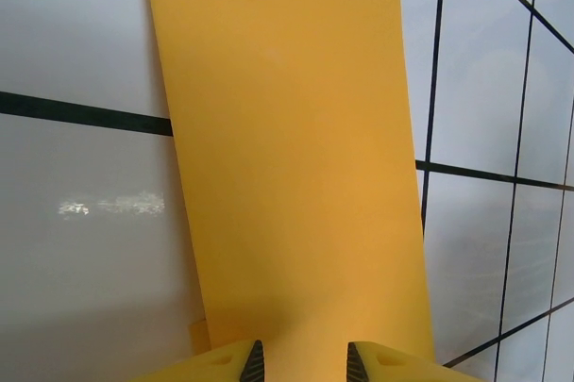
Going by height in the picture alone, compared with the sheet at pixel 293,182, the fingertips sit lower.
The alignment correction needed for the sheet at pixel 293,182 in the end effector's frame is 4 mm to the left and 32 mm up.
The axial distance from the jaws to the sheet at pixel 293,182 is 39 mm.
